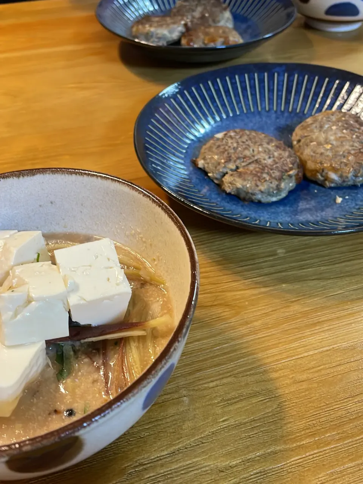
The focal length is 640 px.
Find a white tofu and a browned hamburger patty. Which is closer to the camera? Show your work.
White tofu: at (93, 282), depth ≈ 31.8 cm
Browned hamburger patty: at (250, 165), depth ≈ 46.3 cm
Comparison: 31.8 < 46.3
Closer to the camera: white tofu
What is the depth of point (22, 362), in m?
0.295
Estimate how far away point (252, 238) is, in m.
0.423
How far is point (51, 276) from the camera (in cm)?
31.6
